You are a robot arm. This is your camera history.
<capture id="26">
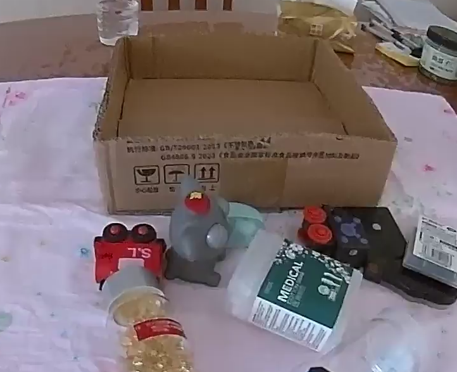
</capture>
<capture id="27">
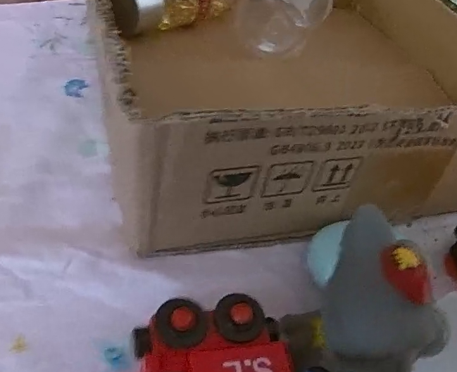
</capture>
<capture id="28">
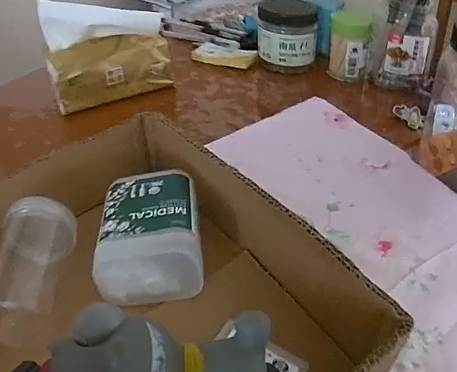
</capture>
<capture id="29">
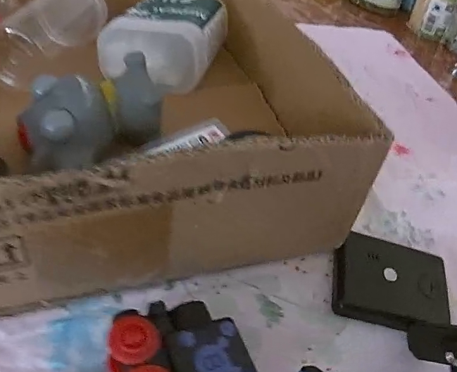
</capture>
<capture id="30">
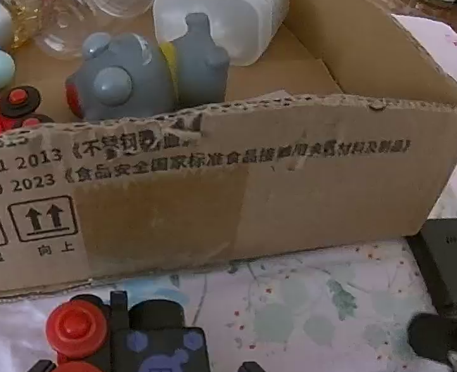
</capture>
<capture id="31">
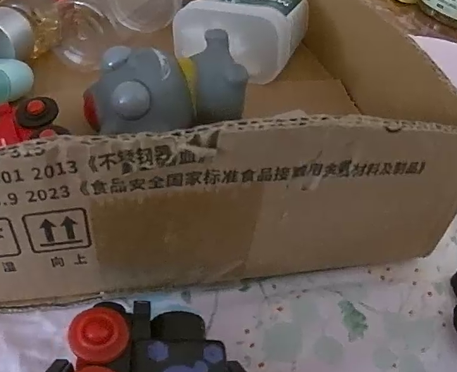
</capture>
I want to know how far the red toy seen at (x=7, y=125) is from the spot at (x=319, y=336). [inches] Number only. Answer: 6
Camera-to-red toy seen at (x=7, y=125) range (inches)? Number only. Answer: 7
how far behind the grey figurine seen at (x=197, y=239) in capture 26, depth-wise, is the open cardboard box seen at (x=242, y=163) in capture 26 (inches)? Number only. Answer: 3
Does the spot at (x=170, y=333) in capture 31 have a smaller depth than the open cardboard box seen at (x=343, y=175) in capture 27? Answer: Yep
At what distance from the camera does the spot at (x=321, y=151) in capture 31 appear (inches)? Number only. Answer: 6
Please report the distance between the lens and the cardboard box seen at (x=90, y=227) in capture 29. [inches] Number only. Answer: 6
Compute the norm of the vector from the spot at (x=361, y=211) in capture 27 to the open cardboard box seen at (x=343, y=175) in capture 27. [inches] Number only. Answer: 2
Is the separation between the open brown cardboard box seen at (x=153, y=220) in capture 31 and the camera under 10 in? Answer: Yep
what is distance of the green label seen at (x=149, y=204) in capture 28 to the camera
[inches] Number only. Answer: 12
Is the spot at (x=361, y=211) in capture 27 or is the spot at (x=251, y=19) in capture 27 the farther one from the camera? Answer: spot at (x=251, y=19) in capture 27
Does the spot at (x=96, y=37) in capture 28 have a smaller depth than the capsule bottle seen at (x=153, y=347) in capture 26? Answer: Nope
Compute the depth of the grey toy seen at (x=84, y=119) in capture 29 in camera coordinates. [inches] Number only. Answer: 8
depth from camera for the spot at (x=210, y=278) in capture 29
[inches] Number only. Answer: 9
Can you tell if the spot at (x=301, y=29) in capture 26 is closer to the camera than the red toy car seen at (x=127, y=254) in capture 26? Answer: Nope
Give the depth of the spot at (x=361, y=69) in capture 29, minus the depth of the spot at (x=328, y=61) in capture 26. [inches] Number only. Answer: -6
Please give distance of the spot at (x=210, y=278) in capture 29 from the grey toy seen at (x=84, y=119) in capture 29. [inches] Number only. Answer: 4
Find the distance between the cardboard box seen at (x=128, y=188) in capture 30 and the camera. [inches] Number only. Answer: 6
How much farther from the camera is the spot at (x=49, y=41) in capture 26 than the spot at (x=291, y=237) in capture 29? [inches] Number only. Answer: 19
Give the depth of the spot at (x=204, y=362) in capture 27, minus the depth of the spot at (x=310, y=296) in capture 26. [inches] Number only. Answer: -6
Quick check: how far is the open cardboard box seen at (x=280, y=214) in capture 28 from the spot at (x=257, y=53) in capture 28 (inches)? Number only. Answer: 14
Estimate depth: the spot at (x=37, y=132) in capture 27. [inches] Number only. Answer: 9
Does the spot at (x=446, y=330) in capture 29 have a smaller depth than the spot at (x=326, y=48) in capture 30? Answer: Yep
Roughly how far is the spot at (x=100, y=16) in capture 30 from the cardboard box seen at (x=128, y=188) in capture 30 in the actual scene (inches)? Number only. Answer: 6
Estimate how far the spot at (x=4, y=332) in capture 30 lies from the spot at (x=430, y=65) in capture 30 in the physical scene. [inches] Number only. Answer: 8
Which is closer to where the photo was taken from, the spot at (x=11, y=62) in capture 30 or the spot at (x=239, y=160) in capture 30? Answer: spot at (x=239, y=160) in capture 30
